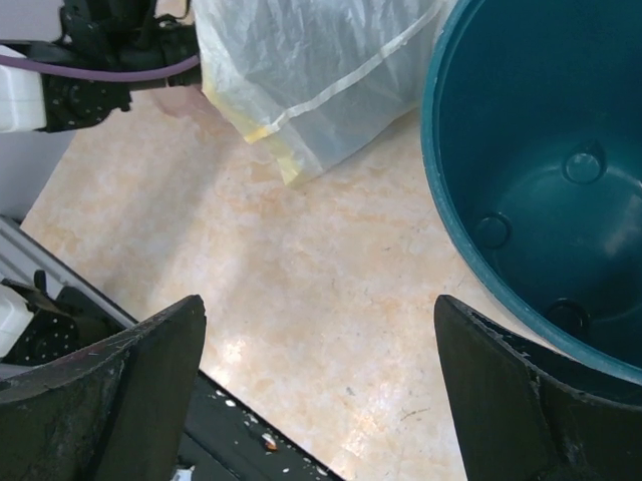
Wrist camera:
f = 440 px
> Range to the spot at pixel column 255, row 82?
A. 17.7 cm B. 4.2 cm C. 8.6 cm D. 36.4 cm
D
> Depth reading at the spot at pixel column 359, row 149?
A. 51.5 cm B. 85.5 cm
A
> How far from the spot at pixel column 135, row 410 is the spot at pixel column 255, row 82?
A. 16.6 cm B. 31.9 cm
B
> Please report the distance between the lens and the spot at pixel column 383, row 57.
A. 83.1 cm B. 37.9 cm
B
